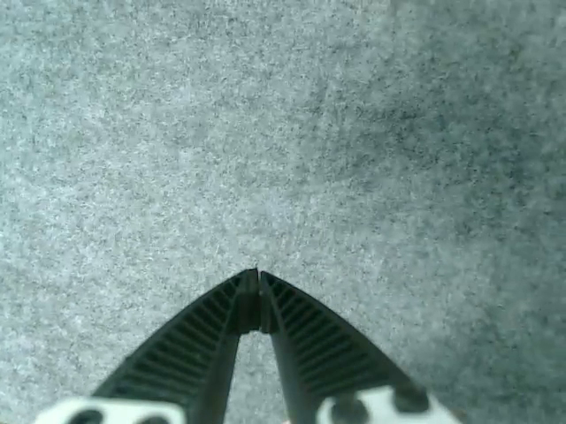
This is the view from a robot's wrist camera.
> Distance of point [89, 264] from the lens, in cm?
22.1 centimeters
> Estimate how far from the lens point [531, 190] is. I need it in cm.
19.5 centimeters
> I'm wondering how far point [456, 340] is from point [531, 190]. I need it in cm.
8.6 centimeters
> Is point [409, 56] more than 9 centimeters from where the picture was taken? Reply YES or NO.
YES
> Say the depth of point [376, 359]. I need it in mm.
89 millimeters
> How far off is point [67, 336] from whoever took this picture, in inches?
9.1 inches
